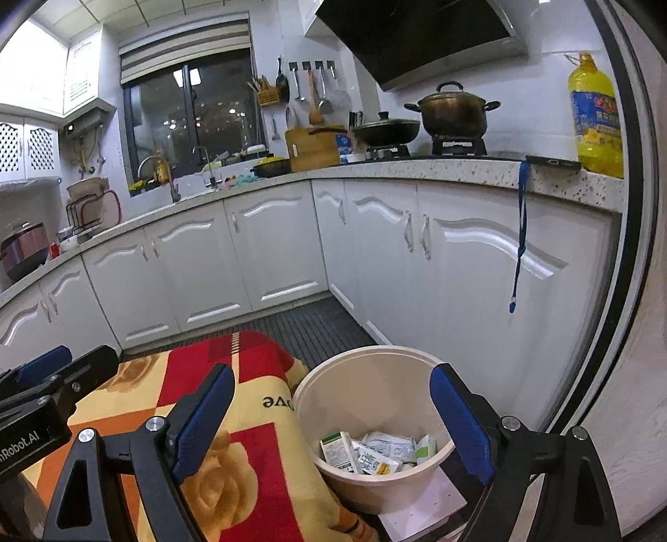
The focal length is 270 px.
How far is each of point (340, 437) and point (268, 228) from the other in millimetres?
1161

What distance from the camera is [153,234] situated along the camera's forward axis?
46.49 inches

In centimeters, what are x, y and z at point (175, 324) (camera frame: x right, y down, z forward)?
(-91.7, 29.5, 136.8)

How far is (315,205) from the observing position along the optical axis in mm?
1420

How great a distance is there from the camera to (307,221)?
4.791 ft

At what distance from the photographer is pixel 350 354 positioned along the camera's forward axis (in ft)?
1.55

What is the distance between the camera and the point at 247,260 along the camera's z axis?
1415 mm

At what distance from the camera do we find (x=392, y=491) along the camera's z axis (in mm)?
274

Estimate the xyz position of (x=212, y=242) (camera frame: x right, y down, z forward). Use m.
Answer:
(-0.626, -0.157, 1.316)

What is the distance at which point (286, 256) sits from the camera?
4.865ft

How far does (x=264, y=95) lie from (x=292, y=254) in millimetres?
1168

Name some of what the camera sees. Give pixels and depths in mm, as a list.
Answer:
- cream bin [361, 391]: 495 mm
- speckled countertop [414, 168]: 541 mm

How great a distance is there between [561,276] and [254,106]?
7.009ft

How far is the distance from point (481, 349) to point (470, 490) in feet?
1.26

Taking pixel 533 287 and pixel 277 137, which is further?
pixel 277 137

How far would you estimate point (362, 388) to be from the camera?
1.619 ft

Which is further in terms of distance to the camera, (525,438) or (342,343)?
(342,343)

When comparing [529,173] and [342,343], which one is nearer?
[529,173]
